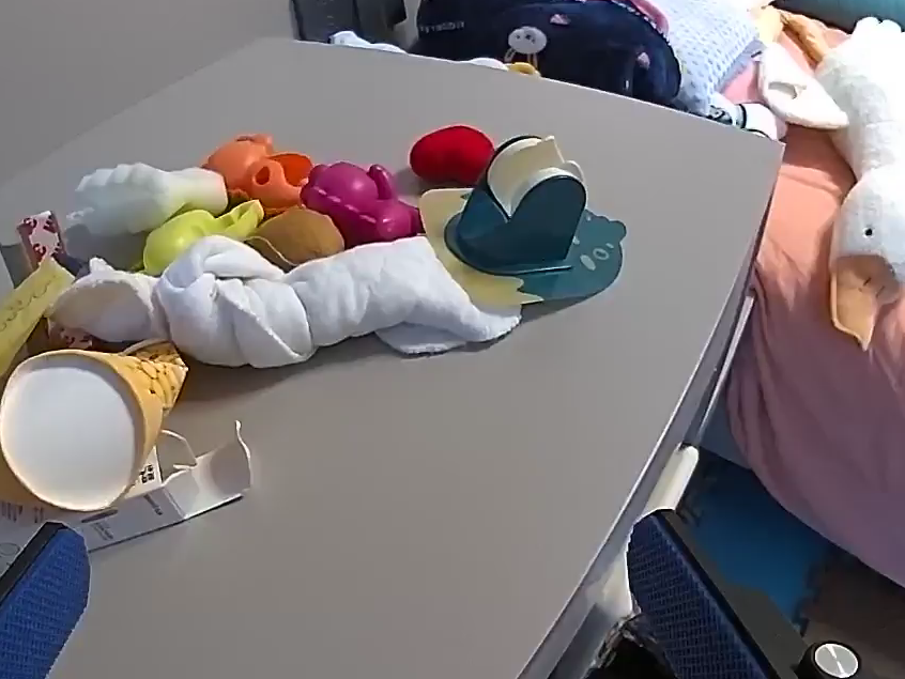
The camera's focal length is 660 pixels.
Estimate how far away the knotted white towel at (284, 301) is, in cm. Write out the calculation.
True span ≈ 17.0 cm
Edge pixels: (61, 300), (475, 302)
Span in pixels = √((475 - 61)² + (302 - 300)²) = 414 px
Depth = focal length × true span / span in pixels = 660 × 17.0 / 414 = 27.1 cm
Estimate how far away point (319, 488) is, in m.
0.227
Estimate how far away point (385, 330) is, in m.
0.277
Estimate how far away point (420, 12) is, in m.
0.700
